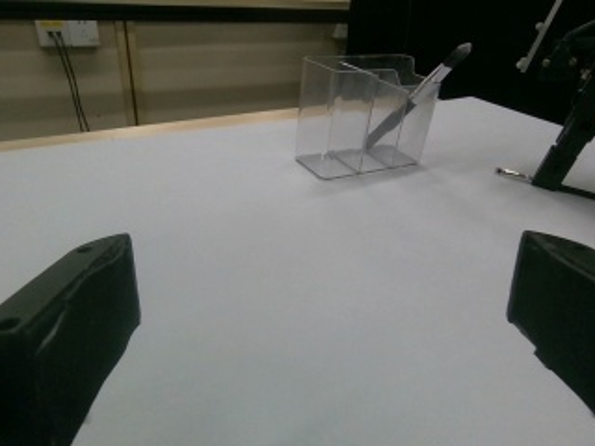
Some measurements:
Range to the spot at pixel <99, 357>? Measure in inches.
2.9

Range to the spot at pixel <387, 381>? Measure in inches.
7.8

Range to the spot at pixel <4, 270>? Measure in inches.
9.4

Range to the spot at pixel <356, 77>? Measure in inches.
13.4

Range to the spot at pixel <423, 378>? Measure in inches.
8.0

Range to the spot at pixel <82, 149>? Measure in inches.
15.6

